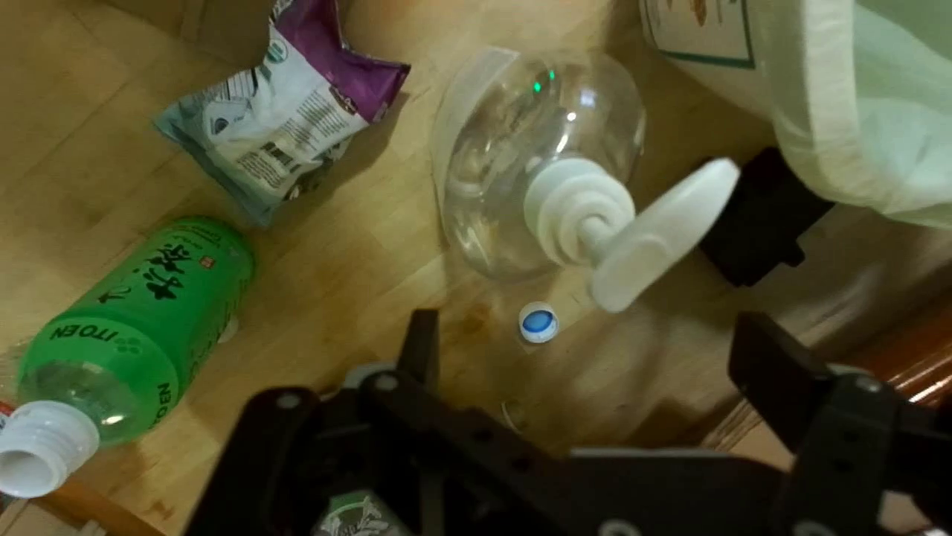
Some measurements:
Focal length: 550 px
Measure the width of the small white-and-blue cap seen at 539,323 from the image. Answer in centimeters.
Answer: Approx. 3.2 centimeters.
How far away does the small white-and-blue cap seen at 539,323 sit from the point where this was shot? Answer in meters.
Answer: Approx. 0.437 meters.
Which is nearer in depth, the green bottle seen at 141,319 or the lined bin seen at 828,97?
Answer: The lined bin.
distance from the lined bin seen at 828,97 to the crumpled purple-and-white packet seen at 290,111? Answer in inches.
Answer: Approx. 9.6 inches.
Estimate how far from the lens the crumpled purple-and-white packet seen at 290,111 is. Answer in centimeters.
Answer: Approx. 29.2 centimeters.
